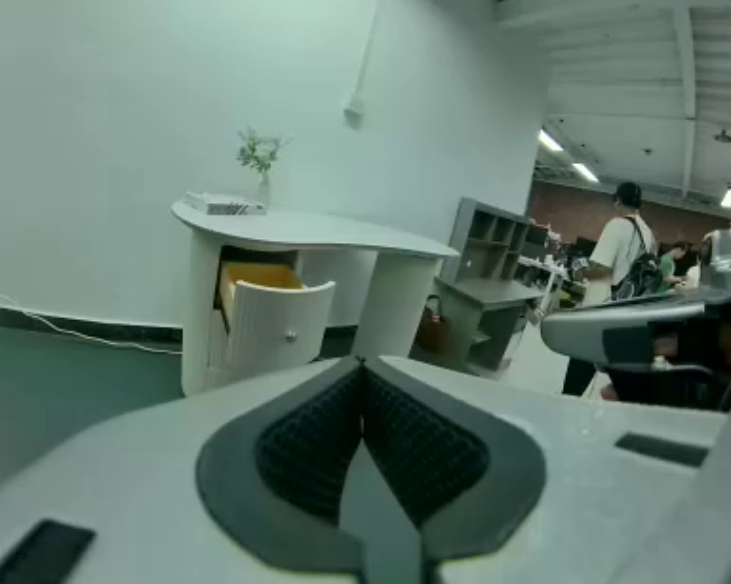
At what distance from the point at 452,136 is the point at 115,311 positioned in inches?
81.39

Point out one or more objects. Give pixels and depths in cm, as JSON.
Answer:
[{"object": "desk", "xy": [315, 238], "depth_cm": 85.3}]

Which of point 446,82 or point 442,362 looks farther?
point 442,362

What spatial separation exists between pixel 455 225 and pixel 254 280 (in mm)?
1464

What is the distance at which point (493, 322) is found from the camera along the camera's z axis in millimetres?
2182

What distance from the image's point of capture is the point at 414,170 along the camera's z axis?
1536 mm

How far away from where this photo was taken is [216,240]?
758mm

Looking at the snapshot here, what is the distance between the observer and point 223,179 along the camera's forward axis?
1062 millimetres

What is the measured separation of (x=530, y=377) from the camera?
225.2 centimetres

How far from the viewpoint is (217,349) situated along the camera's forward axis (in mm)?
893

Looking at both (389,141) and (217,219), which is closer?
(217,219)

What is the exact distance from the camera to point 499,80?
1.584 metres

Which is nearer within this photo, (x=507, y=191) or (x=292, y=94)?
(x=292, y=94)

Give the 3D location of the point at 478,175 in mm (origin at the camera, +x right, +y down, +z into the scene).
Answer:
(816, -790, 1839)

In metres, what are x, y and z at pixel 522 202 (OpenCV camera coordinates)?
(1.385, -0.725, 2.252)

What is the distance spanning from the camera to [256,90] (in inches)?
37.23

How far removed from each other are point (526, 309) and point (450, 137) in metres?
1.403

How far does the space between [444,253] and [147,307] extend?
1.331m
